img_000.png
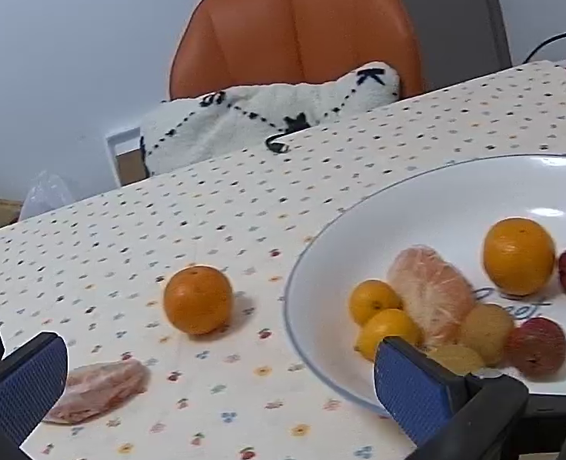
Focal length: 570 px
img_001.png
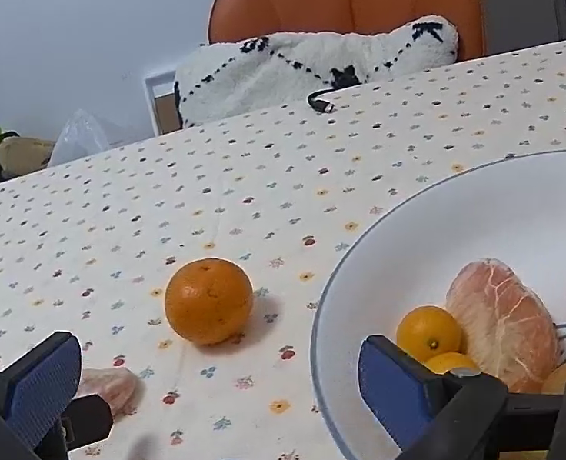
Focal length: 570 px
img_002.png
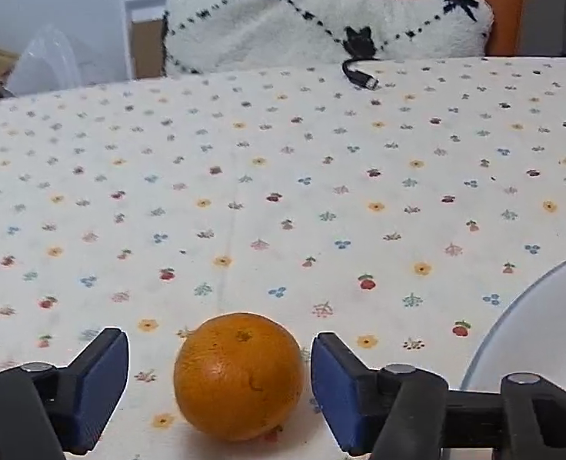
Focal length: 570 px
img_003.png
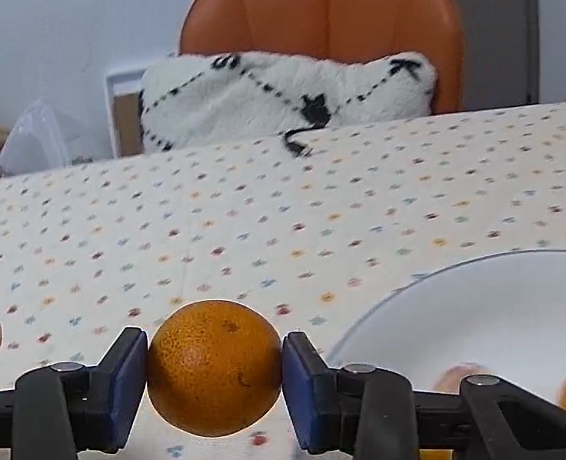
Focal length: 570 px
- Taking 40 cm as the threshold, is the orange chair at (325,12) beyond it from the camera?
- yes
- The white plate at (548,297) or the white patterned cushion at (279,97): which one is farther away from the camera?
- the white patterned cushion
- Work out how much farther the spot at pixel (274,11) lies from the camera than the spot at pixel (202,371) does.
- 78.6 cm
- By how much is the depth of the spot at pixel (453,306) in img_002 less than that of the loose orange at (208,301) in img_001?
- 3.4 cm
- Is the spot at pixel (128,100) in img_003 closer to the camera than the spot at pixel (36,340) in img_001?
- no
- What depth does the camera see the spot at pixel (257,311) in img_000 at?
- 34.0 cm
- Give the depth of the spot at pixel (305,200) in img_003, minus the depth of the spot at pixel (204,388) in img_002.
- 24.4 cm
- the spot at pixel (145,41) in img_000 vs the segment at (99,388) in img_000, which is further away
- the spot at pixel (145,41) in img_000
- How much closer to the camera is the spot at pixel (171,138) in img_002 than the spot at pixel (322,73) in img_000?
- 64.6 cm
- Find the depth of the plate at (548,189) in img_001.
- 25.4 cm
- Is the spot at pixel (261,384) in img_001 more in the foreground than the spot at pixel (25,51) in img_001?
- yes
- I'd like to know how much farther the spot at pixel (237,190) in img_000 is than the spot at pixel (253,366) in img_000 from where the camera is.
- 21.9 cm
